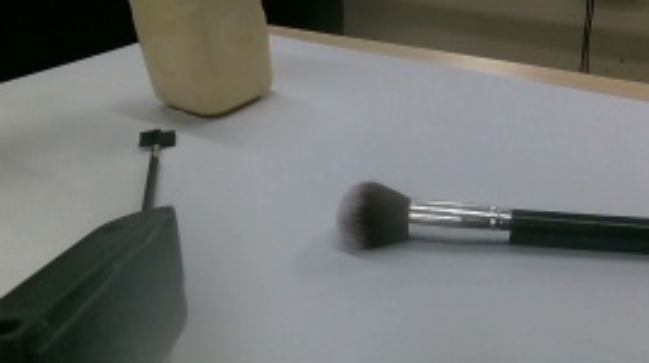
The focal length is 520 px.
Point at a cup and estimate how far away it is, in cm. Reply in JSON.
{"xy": [200, 15], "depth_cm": 37.4}
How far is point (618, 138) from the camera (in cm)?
35.5
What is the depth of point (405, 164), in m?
0.339
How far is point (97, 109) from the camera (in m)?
0.445
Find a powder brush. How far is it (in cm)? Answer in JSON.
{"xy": [505, 222], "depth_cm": 25.6}
